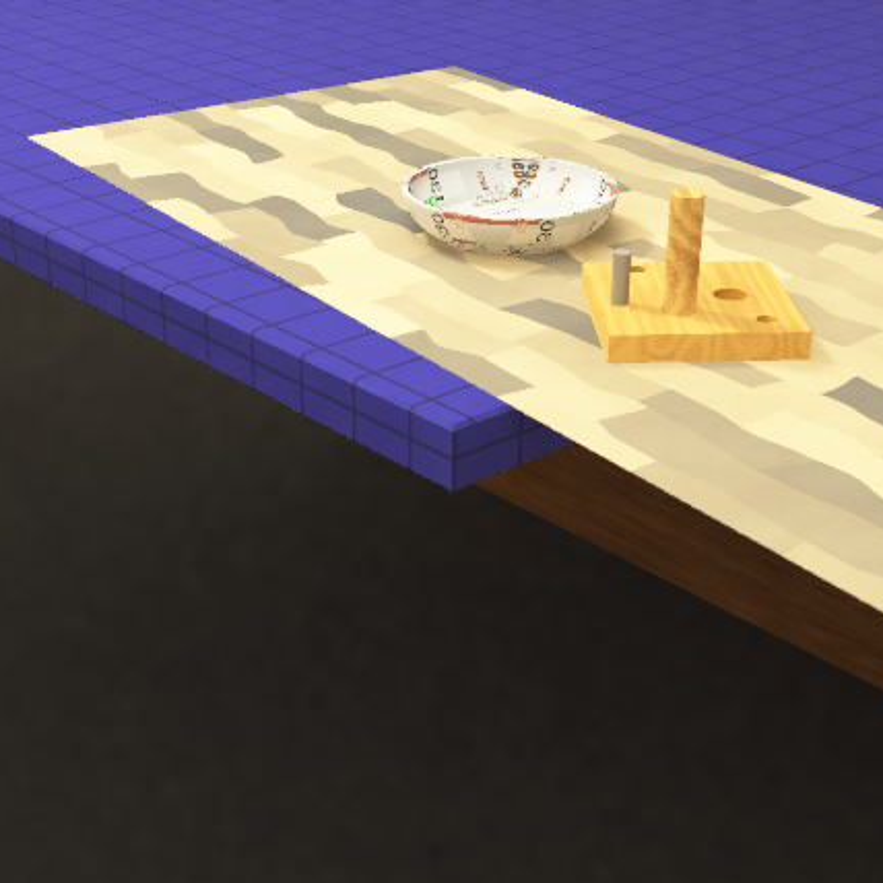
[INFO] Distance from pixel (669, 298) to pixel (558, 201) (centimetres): 18.3
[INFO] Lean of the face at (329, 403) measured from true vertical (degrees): 0
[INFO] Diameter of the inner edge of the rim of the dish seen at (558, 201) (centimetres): 10.1
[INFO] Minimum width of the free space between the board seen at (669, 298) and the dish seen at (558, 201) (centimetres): 3.5
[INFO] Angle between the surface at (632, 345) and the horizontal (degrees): 89
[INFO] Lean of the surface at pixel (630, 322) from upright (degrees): 90
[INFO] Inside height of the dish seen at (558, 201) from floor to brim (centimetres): 1.9
